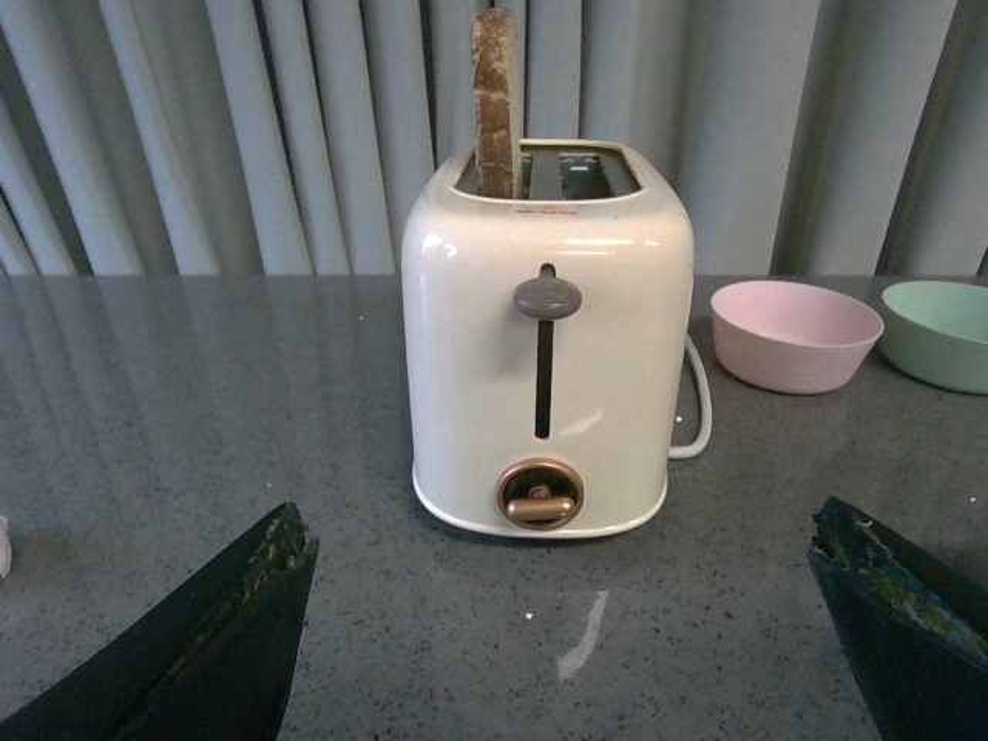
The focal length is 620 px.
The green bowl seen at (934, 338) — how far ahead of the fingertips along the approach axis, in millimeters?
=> 297 mm
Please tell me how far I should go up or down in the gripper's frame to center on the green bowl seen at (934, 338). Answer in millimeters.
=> down 115 mm
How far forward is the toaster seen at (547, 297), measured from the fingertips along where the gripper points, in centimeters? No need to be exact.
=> 11 cm
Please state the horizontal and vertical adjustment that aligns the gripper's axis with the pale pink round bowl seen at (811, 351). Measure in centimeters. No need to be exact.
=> right 20 cm, down 11 cm
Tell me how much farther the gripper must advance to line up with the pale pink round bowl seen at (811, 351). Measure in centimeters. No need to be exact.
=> 27 cm
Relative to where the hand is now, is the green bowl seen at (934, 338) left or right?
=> right
